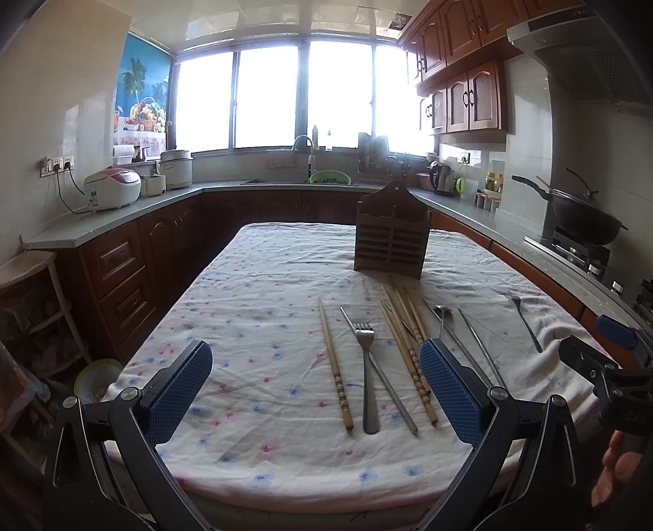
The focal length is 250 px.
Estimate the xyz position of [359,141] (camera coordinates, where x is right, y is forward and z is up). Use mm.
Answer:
(371, 1853, 1028)

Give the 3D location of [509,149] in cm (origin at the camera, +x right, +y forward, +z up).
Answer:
(97.7, 87.0, 59.2)

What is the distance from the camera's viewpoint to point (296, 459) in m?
0.164

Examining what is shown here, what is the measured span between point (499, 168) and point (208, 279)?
1.724 m

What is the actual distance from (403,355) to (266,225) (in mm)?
638

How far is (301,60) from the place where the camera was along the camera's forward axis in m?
1.792

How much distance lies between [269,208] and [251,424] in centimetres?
156.2

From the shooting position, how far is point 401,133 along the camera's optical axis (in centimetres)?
205.7

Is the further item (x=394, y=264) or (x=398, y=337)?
(x=394, y=264)

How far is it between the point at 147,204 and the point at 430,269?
4.238 feet

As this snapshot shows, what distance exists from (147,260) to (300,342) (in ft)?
3.582

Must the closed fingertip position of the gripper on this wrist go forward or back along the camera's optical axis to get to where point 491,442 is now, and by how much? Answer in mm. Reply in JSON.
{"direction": "back", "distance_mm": 90}

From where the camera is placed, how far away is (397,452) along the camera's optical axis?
166mm

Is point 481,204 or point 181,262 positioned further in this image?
point 181,262

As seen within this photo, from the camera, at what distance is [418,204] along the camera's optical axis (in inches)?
19.30

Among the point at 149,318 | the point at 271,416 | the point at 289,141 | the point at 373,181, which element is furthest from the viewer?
the point at 289,141

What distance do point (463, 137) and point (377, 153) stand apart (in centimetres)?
71.5

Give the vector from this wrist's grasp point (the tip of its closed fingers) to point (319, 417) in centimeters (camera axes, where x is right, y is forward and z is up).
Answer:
(0.5, 7.7, -10.5)

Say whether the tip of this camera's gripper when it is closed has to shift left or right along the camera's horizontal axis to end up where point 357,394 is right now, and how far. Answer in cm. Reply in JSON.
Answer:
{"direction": "right", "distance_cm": 4.5}

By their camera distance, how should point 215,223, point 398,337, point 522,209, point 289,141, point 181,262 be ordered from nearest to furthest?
point 398,337, point 522,209, point 181,262, point 215,223, point 289,141

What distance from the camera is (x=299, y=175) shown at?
2051 mm

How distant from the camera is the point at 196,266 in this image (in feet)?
5.238

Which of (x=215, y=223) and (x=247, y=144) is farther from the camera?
(x=247, y=144)

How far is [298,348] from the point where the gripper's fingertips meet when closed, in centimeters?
18.0

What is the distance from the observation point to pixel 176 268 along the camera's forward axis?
1343 millimetres

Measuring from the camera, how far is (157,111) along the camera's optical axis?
1.696 metres

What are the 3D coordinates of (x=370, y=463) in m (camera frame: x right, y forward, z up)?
(0.047, 0.159, -0.162)
